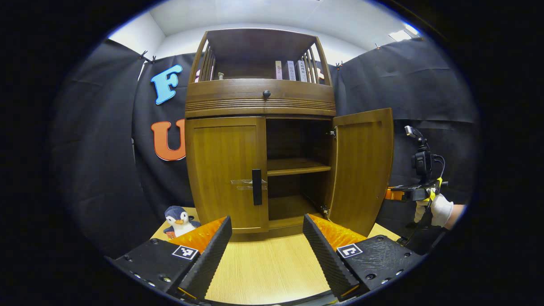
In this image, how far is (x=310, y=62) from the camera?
59.4 centimetres

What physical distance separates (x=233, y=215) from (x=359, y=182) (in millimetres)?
454

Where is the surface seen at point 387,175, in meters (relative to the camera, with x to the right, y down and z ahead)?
(0.304, 0.065, 0.282)

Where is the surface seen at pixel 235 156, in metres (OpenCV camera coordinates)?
(-0.114, 0.011, 0.438)

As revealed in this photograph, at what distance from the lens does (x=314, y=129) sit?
2.106 feet

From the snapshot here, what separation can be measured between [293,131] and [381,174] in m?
0.576

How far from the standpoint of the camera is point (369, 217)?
12.68 inches

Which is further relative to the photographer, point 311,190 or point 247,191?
point 311,190

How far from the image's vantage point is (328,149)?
0.529 metres

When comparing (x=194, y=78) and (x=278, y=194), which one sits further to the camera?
(x=278, y=194)

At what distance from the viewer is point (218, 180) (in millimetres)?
438

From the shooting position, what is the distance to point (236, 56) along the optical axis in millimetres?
644

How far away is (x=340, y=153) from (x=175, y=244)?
1.685 ft

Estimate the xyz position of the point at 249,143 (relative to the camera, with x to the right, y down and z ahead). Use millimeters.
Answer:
(-70, -35, 441)

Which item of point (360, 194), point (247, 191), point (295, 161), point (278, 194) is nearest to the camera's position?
point (360, 194)

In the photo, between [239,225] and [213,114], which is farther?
[239,225]

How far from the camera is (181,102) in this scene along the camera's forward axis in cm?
73.7

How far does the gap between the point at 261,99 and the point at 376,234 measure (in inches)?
32.10

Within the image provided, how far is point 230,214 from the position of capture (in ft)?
1.529

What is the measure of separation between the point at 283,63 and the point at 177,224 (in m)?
1.060

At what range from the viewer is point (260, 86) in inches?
16.80

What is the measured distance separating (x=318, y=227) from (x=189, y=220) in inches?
23.31

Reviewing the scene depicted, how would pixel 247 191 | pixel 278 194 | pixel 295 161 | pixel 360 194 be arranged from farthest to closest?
pixel 278 194
pixel 295 161
pixel 247 191
pixel 360 194
